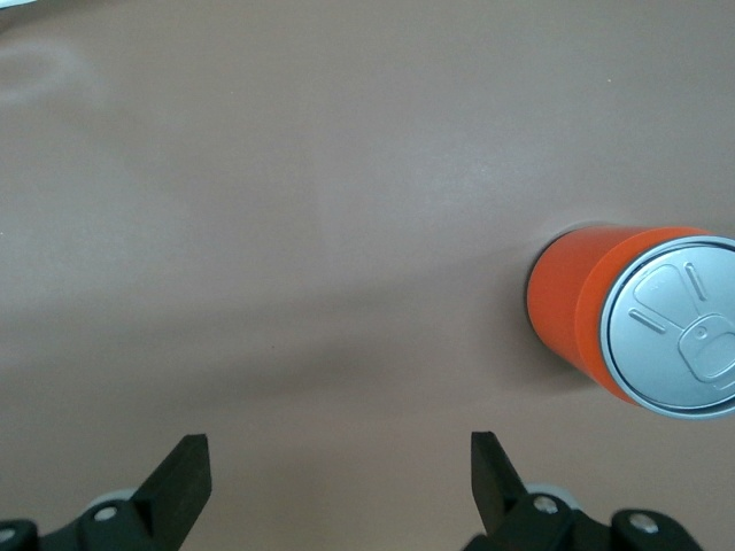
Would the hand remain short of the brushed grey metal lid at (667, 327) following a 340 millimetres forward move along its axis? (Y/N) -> N
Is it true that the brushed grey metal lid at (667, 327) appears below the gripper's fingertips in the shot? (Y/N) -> N
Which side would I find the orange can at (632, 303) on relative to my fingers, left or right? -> right
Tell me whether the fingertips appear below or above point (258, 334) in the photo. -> below
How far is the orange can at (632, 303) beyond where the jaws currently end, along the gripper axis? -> approximately 22.9 centimetres
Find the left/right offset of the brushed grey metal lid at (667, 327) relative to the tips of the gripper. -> right 27.8 centimetres
